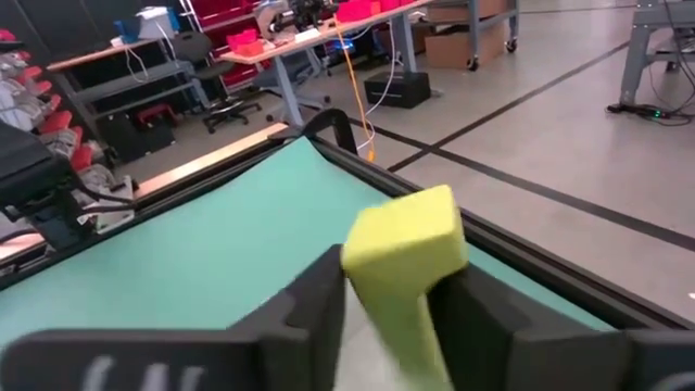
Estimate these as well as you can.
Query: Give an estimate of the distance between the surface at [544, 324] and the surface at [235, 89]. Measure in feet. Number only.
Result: 14
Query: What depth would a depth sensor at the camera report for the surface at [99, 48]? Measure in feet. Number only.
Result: 11
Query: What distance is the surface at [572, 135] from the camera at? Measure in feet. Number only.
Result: 7
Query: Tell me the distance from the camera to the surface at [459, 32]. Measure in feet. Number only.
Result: 11
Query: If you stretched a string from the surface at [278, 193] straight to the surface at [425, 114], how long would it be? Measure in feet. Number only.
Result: 8
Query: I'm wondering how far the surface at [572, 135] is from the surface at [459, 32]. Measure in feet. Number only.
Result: 6
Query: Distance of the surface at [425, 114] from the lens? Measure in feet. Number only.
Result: 9
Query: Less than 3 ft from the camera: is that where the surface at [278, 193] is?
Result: Yep.
